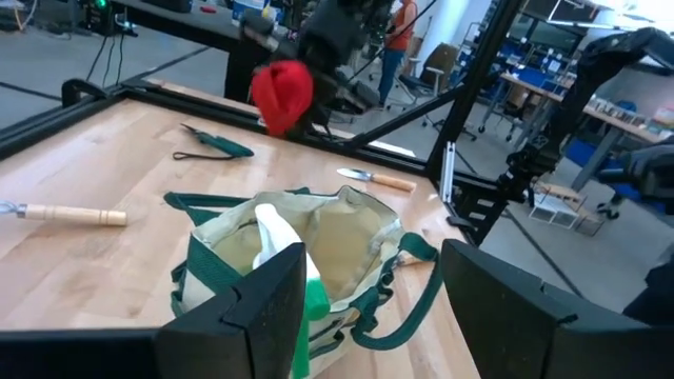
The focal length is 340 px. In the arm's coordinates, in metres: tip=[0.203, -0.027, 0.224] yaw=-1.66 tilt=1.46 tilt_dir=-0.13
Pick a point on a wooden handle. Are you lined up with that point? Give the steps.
Wooden handle: at (38, 212)
Where the gripper would land, going straight down: below the image
Offset right in the image ≈ -0.287 m
Offset up in the image ≈ 0.226 m
Image right, in the arm's axes = (cos(yaw), sin(yaw)) = (cos(-1.66), sin(-1.66)) = (-0.089, -0.996)
Image up, in the arm's axes = (-sin(yaw), cos(yaw)) = (0.996, -0.089)
Move = offset right · image right + offset up · image up = -0.287 · (-0.089, -0.996) + 0.226 · (0.996, -0.089) = (0.251, 0.266) m
Target = tip + move = (0.203, -0.027) + (0.251, 0.266) = (0.454, 0.239) m
Distance to move = √(0.251² + 0.266²) = 0.366 m
Lined up (within 0.02 m)? 0.366 ≥ 0.02, so no
